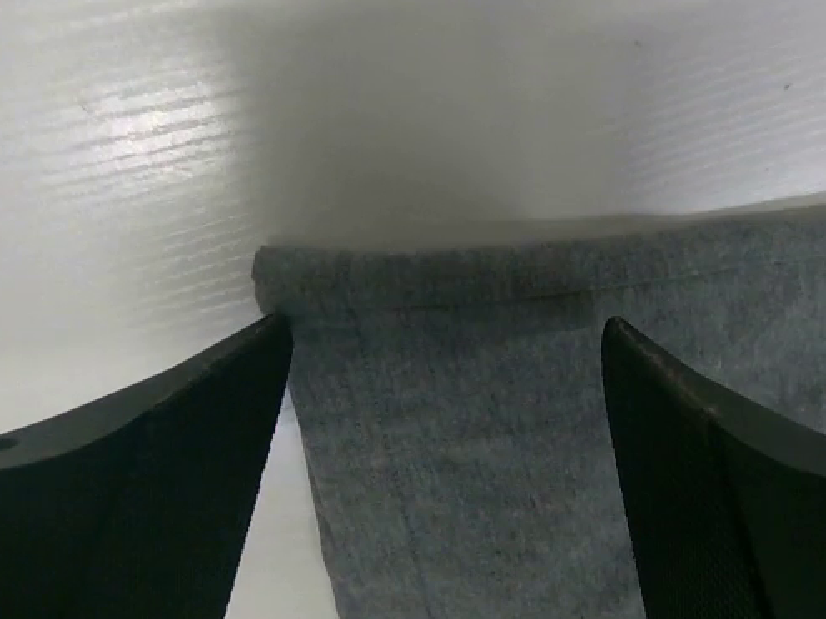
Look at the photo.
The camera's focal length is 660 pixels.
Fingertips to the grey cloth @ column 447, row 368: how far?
~2.0 centimetres

